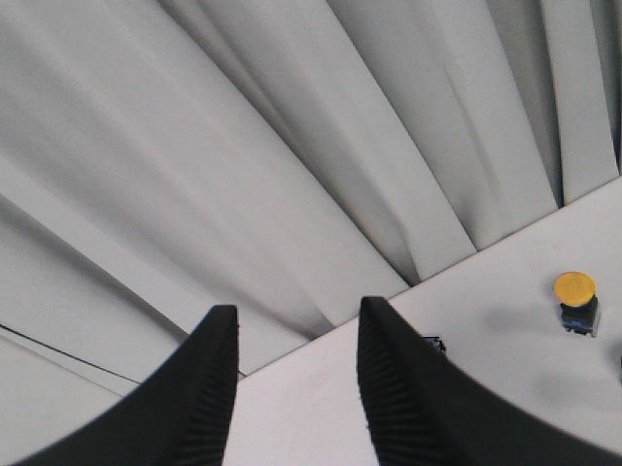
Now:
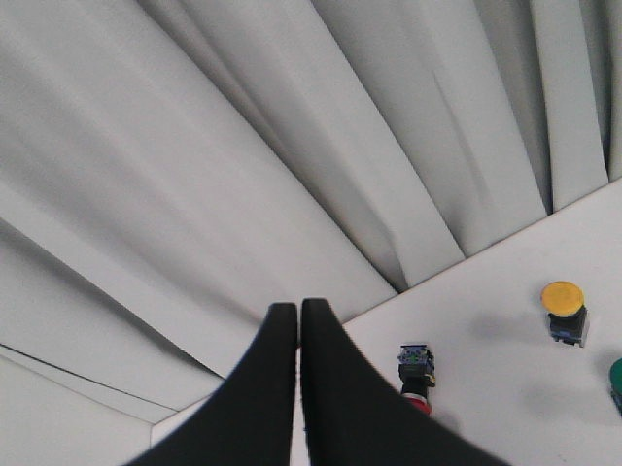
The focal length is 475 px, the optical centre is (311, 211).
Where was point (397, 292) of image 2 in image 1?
[410, 285]
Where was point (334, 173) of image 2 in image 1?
[348, 167]
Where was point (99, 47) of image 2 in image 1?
[123, 46]
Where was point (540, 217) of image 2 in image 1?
[551, 210]
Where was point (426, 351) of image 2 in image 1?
[438, 343]
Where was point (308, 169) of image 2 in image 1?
[322, 164]
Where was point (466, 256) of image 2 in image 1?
[477, 249]
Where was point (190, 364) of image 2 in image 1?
hidden
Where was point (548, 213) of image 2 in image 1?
[559, 206]
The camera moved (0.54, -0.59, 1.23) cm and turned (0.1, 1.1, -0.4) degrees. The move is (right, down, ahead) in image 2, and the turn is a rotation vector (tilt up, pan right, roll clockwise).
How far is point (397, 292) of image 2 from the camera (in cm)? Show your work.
In image 1: (410, 285)
Lens distortion: small
Without the rotation = (410, 285) rotated by (-0.1, -1.1, 0.4) degrees = (400, 286)
Shift in y = 286 - 292 = -6 px, too small to triangulate
Depth ≈ 68.2 cm
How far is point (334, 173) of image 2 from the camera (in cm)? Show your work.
In image 1: (348, 167)
Lens distortion: small
Without the rotation = (348, 167) rotated by (-0.1, -1.1, 0.4) degrees = (339, 168)
Shift in x = 339 - 334 = 5 px, too small to triangulate
Depth ≈ 49.6 cm
